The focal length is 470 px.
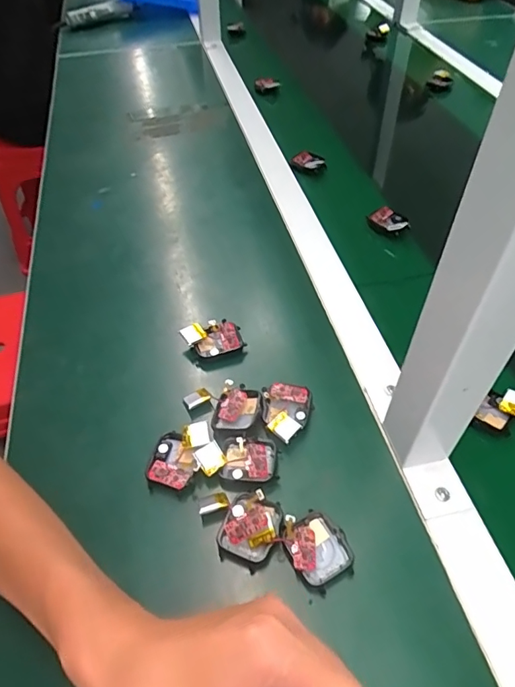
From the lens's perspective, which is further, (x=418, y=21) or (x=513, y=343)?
(x=418, y=21)

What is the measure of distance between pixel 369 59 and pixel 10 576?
1.618 meters

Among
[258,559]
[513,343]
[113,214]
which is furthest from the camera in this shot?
[113,214]

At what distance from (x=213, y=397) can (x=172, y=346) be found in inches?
3.15

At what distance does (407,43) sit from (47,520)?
1.197m

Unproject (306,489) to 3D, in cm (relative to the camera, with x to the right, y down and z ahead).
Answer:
(3.7, 11.0, 35.7)

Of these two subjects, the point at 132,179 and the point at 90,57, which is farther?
the point at 90,57

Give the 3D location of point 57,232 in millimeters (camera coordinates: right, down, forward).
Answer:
(-236, -131, 556)

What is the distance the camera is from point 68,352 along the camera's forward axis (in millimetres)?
436

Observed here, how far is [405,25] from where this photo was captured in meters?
1.013

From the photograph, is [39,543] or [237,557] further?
[237,557]

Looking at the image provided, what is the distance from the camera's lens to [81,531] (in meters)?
0.337

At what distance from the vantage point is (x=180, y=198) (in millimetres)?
622

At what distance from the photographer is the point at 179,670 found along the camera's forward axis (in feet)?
0.696

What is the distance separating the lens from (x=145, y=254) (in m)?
0.538

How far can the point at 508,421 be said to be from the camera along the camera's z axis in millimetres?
388

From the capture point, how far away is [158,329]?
458mm

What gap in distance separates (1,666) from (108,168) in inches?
21.77

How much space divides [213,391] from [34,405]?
152 millimetres

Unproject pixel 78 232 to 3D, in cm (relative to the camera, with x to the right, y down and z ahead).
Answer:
(-21.4, -13.2, 56.3)

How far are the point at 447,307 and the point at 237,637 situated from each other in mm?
195

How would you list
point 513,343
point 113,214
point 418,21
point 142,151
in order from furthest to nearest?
point 418,21 > point 142,151 > point 113,214 > point 513,343

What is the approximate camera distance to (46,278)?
0.536m
